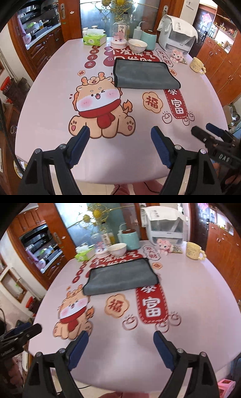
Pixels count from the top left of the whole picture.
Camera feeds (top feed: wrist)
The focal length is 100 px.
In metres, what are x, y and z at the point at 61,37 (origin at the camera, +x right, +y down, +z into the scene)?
(-1.220, -1.295, 1.445)

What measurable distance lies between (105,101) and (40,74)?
1.388ft

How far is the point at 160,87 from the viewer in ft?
1.223

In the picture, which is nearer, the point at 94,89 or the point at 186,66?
the point at 94,89

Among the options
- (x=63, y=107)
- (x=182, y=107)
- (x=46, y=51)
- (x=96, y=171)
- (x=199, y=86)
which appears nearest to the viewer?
(x=96, y=171)

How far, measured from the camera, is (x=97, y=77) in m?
0.385

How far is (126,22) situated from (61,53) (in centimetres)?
50.7

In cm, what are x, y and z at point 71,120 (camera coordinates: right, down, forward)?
(-15.5, 7.2, 27.2)

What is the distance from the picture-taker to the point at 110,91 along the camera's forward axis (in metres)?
0.349

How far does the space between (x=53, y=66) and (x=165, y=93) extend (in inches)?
22.76

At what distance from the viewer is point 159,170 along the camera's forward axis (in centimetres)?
20.6

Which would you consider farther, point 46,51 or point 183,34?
point 46,51

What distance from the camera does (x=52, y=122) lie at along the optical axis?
0.258 m

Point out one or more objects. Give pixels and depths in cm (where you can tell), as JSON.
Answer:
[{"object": "white appliance", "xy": [177, 38], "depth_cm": 50.7}, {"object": "folded grey black-edged towel", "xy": [143, 73], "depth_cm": 40.2}, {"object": "glass dome ornament", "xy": [119, 35]}, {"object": "cartoon dragon", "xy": [101, 105], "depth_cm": 31.3}, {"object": "green tissue box", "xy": [94, 39], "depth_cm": 51.4}, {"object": "white bowl", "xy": [137, 46], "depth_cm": 51.1}]

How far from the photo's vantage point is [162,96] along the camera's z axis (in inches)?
14.17

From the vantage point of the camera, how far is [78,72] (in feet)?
1.303

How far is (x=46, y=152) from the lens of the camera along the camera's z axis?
5.8cm
